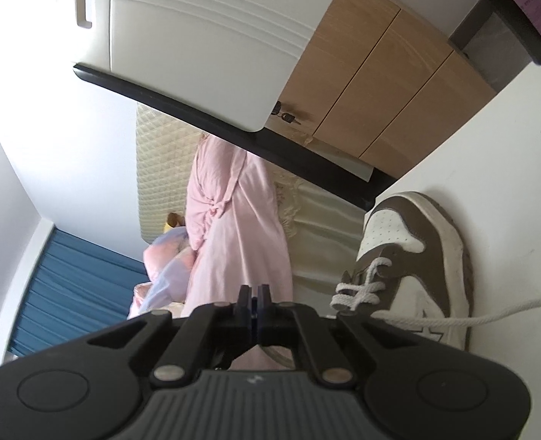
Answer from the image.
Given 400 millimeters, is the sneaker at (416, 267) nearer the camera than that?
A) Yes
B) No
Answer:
A)
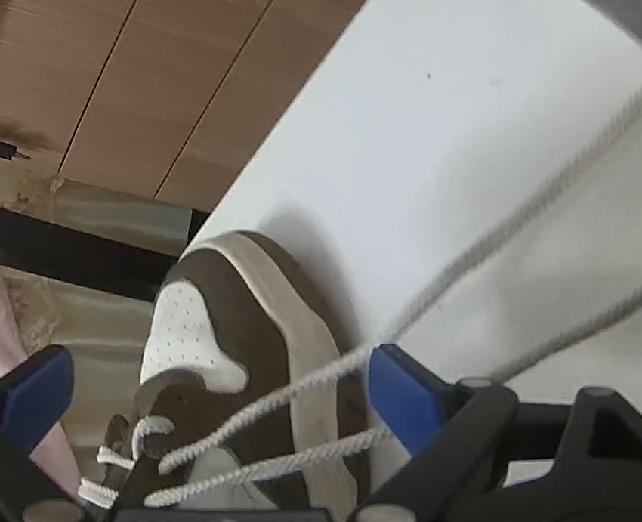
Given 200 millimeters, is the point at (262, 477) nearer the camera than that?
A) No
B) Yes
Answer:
B)
